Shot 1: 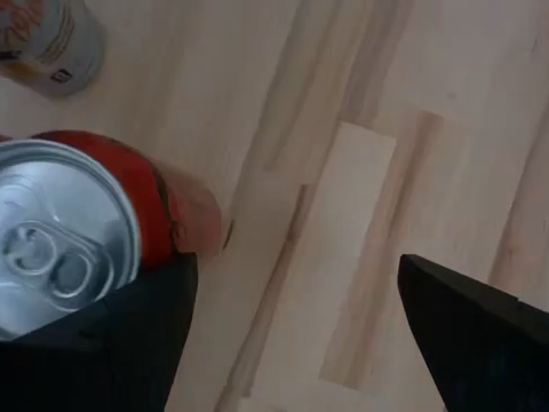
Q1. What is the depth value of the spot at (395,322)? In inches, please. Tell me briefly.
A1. It's about 10.3 inches away.

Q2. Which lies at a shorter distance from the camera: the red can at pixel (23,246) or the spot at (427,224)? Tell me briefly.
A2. I'd say the red can at pixel (23,246).

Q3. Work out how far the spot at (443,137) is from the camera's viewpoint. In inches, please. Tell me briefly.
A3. Around 10.3 inches.

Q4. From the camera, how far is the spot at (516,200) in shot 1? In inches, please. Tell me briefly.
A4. 10.4 inches or so.

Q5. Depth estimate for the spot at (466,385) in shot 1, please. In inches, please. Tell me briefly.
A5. 3.1 inches from the camera.

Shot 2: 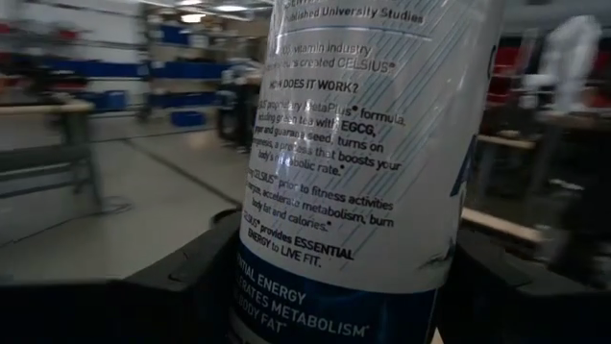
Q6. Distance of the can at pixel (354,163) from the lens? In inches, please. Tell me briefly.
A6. Somewhere near 2.5 inches.

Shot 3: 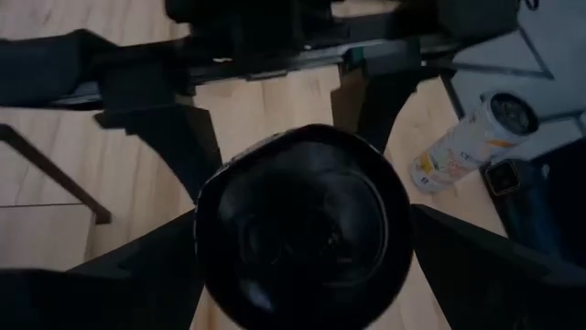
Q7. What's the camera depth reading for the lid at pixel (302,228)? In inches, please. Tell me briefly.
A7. I'd estimate 3.0 inches.

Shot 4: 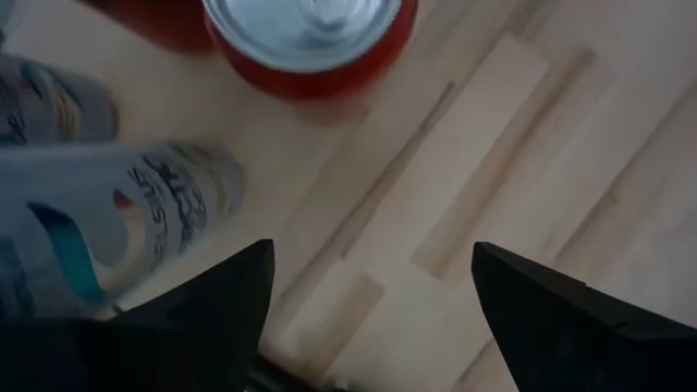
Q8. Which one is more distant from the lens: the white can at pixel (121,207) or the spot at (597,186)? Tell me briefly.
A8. That's the spot at (597,186).

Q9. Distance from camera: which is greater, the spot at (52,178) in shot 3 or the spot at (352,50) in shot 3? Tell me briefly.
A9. The spot at (52,178) in shot 3 is further.

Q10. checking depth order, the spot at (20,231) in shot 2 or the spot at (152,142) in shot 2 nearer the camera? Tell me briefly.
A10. Going with the spot at (20,231) in shot 2.

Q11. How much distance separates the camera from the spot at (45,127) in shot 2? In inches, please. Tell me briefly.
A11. About 110.8 inches from the camera.

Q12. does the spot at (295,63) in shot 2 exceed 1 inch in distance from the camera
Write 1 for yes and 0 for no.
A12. 1

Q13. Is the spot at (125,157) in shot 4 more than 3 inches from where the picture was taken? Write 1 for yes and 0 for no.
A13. 1

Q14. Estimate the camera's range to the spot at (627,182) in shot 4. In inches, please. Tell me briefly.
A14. That's 10.5 inches.

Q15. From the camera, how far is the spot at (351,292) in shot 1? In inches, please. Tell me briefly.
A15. It's 10.2 inches away.

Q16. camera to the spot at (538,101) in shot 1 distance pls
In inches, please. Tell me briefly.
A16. I'd say 10.4 inches.

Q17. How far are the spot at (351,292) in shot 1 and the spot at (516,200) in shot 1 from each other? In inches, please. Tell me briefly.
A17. approx 5.3 inches

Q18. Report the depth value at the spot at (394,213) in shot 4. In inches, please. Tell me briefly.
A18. I'd say 10.5 inches.

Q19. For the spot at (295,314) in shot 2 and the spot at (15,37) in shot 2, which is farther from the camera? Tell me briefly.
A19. The farther one is the spot at (15,37) in shot 2.

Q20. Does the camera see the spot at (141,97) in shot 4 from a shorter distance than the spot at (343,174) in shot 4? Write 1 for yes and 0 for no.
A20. 1

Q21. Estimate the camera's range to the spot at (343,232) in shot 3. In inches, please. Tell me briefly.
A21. It's 3.0 inches away.

